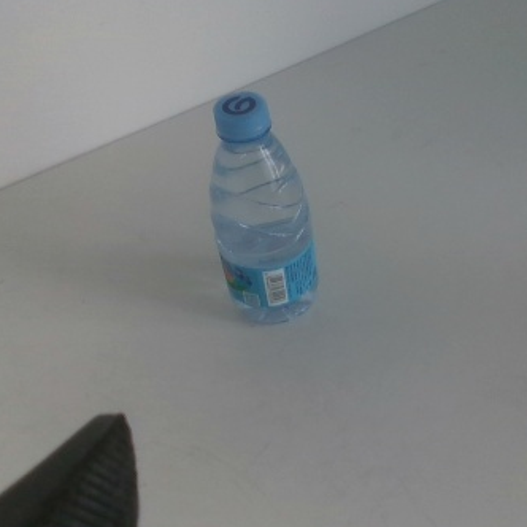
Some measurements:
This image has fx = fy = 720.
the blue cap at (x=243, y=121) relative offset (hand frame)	left 0.048 m, then up 0.006 m, then forward 0.311 m
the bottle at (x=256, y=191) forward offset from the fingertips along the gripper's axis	0.322 m
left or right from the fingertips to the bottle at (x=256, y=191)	left
